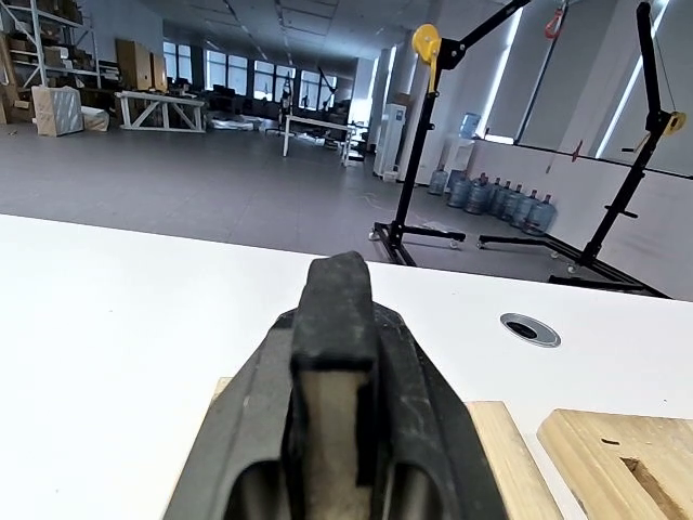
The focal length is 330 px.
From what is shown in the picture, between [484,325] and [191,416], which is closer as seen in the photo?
[191,416]

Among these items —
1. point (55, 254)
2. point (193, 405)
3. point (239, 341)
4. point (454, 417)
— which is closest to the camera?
point (454, 417)

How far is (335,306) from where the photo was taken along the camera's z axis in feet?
0.221

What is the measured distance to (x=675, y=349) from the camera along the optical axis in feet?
1.181

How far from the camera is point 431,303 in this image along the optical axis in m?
0.361

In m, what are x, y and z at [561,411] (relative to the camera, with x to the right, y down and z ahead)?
(0.135, 0.080, 0.207)

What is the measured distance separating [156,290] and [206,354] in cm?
10.1

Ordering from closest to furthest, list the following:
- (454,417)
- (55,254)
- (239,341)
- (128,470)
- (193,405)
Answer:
(454,417) → (128,470) → (193,405) → (239,341) → (55,254)

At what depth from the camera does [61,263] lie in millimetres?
305

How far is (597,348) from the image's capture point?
1.098 feet

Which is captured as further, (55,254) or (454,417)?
(55,254)

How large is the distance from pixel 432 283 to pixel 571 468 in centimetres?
24.8

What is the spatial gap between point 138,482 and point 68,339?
130 mm

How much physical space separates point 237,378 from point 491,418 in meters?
0.178

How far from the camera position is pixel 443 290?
394 millimetres

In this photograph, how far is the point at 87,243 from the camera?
346mm

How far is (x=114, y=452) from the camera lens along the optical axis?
6.47 inches

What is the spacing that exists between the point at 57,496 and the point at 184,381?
0.079 metres

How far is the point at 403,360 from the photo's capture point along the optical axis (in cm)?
6.8

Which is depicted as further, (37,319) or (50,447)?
(37,319)

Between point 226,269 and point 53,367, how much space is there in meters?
0.172

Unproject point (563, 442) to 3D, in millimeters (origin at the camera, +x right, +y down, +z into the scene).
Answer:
(128, 93, 194)

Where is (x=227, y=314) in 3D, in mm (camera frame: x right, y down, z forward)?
(-101, 26, 281)
